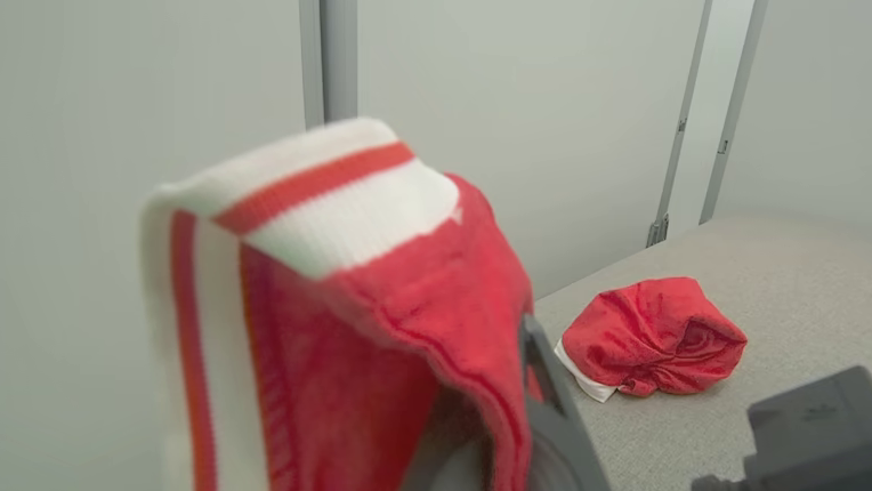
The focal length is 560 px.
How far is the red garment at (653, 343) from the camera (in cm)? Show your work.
Actual span ≈ 12.9 cm
Edge pixels: (606, 291), (697, 391)
Apparent span = √((697 − 606)² + (391 − 291)²) = 135 px
Depth = focal length × actual span ÷ apparent span = 560 × 12.9 ÷ 135 = 53.5 cm
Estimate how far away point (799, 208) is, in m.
1.378
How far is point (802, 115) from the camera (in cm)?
130.4
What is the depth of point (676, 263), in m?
0.879
